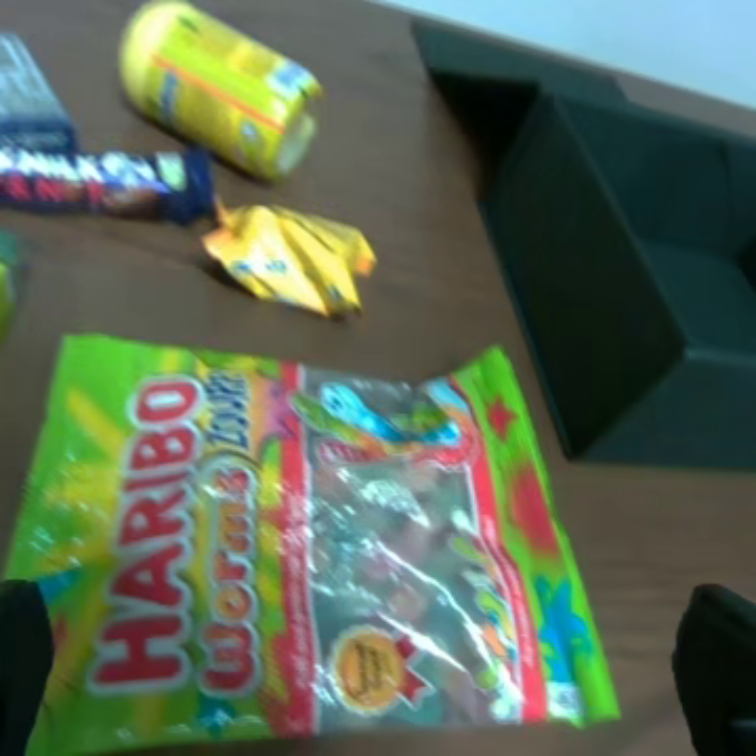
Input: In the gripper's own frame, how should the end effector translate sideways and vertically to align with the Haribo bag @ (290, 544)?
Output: 2.0 cm left and 7.0 cm down
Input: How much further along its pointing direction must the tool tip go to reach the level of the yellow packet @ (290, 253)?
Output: 21.6 cm
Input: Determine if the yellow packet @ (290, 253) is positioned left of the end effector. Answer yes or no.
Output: yes
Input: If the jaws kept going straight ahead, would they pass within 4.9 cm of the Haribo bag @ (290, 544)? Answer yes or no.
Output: no
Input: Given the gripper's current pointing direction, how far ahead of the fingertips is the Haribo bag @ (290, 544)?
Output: 10.0 cm
